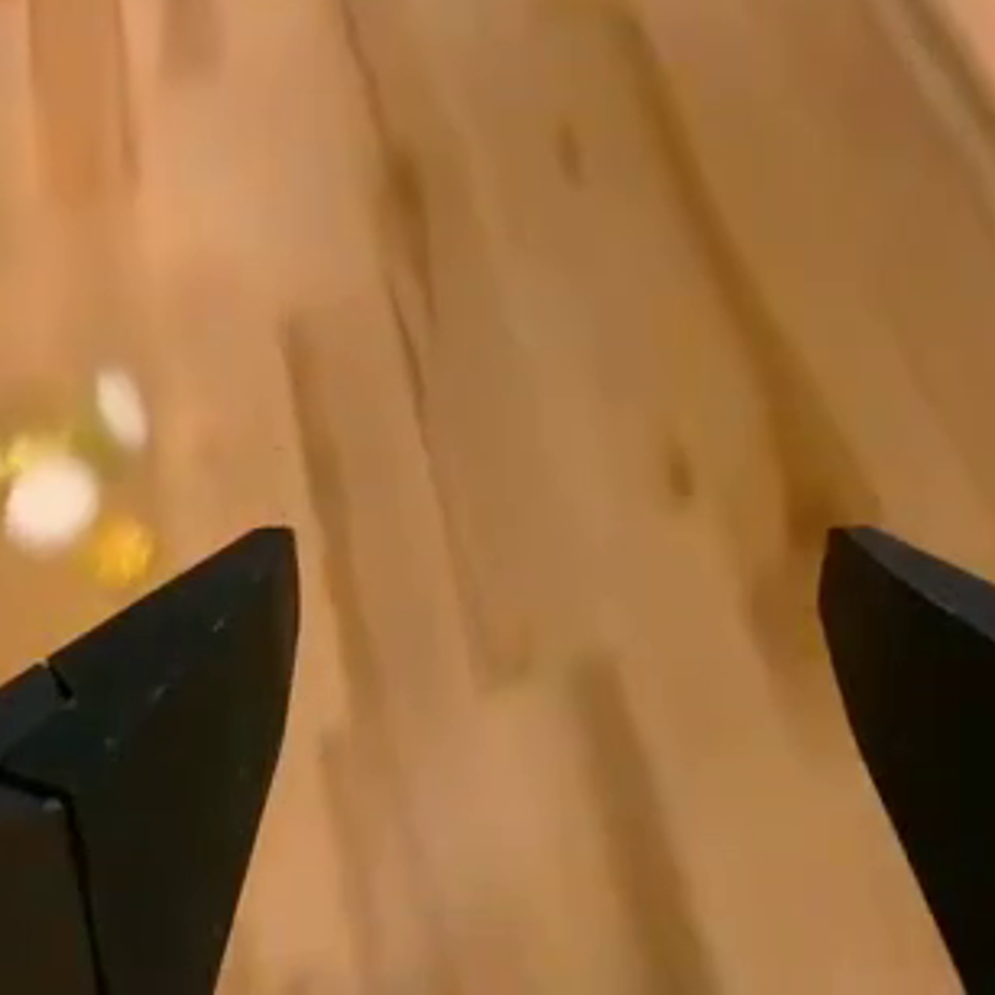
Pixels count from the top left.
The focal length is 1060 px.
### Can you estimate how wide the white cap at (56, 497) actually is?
3.4 cm.

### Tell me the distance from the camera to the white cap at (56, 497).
38.0 cm.

